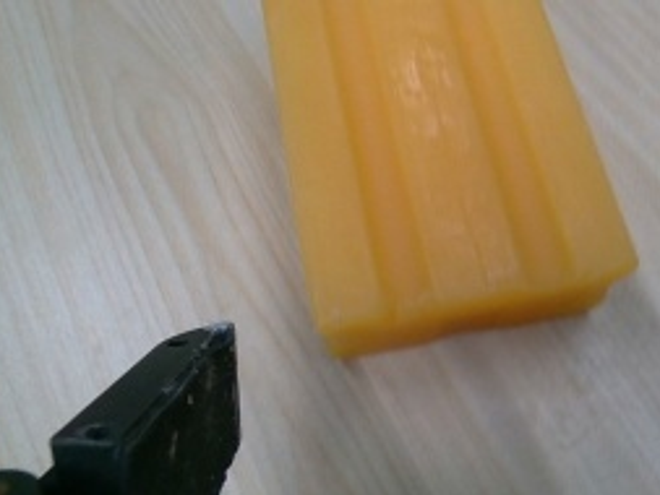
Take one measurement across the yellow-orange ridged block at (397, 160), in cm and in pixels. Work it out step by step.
Actual size ≈ 7.1 cm
Endpoints: (290, 181), (585, 124)
Size in the image = √((585 - 290)² + (181 - 124)²) = 300 px
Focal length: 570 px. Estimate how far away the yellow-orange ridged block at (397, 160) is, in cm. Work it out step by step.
Depth = focal length × actual size / size in the image = 570 × 7.1 / 300 = 13.5 cm
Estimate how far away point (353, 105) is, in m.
0.136
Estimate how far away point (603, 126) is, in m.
0.167
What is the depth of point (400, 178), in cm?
13.0
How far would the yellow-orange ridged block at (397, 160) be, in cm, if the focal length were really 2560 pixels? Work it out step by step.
Depth = focal length × actual size / size in the image = 2560 × 7.1 / 300 = 60.6 cm
